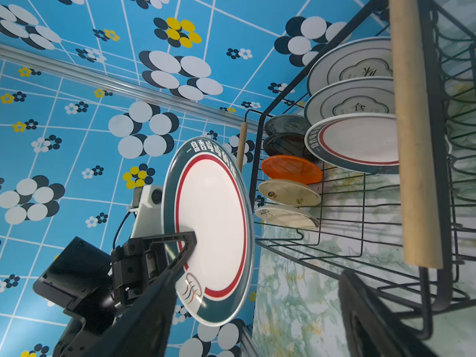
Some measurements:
**How far past the fingertips, in the pointing direction, is the large plate @ x=211, y=225?
(A) 12.8 cm (B) 19.7 cm**
A

**How far left or right of the fingertips is the large plate @ x=211, y=225?
(A) right 4.9 cm (B) left 4.9 cm**
B

